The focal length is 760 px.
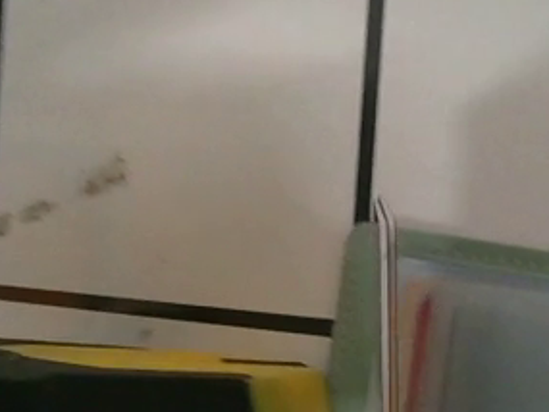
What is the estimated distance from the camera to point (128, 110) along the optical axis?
7.38 inches

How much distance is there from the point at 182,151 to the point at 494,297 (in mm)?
79

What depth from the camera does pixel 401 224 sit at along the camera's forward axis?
0.520ft

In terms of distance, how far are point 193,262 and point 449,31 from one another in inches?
3.02

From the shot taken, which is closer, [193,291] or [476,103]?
[476,103]

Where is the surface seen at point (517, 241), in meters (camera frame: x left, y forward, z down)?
(-0.049, 0.149, 0.007)

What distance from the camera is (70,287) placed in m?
0.19

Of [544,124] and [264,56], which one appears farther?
[264,56]

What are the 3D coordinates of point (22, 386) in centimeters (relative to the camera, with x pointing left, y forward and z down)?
(3.4, 10.6, 2.4)

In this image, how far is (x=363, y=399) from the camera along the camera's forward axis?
0.16m

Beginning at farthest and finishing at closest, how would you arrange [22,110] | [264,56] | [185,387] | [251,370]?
[22,110]
[264,56]
[251,370]
[185,387]

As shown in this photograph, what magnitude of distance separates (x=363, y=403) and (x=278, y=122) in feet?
0.21

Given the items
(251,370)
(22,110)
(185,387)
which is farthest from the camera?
(22,110)

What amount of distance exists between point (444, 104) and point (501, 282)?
3.8 centimetres

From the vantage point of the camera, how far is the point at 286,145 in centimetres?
17.0

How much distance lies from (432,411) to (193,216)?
70 mm

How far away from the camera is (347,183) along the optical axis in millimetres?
164

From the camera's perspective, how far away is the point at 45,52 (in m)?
0.20

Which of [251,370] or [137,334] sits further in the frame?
[137,334]

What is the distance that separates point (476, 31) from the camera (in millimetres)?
154

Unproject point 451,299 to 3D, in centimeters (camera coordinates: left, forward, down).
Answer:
(-3.7, 15.3, 1.9)

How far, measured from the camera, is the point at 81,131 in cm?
19.3
